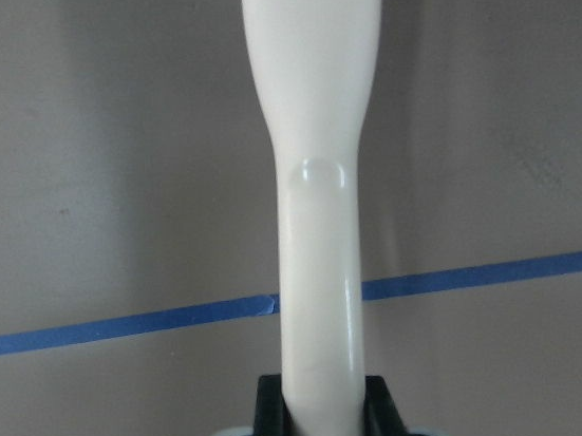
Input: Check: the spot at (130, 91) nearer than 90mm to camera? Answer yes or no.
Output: no
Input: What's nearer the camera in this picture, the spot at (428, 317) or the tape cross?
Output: can't see any tape cross
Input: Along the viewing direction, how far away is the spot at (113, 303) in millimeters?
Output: around 226mm
